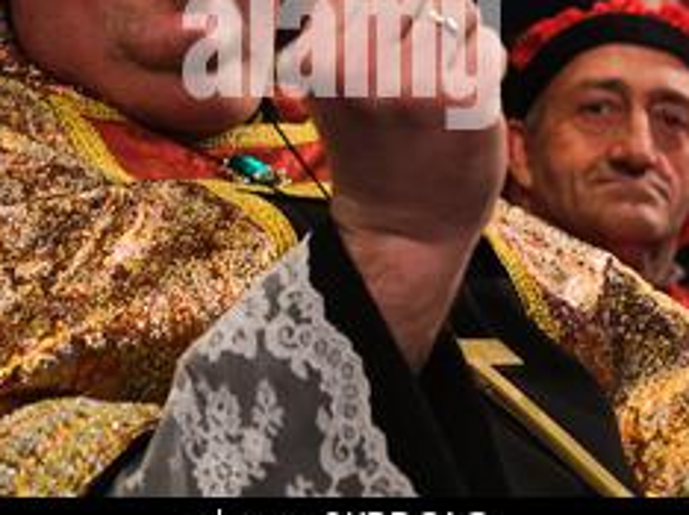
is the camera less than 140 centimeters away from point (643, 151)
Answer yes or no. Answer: No.
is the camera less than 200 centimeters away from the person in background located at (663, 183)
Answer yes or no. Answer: No.
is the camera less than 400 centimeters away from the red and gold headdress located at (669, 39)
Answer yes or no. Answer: Yes.
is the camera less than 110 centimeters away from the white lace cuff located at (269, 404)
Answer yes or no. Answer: No.
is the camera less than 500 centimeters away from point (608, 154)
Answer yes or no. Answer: Yes.
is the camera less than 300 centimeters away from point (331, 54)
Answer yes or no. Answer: Yes.
